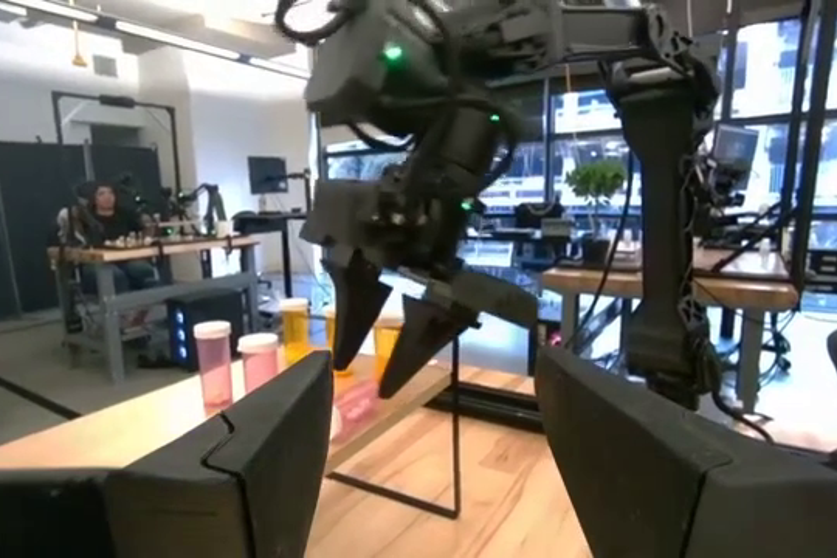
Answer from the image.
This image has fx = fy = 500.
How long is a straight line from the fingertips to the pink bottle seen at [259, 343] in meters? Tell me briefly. Something like 0.252 m.
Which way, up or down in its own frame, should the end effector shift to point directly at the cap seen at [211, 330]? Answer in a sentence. It's down in the gripper's frame.
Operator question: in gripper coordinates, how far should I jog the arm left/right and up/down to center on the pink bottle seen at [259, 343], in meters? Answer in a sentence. It's 0.097 m left and 0.099 m down.
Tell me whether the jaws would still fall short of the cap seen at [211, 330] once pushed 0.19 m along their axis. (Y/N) Y
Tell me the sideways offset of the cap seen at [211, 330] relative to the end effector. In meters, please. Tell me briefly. Approximately 0.143 m left.
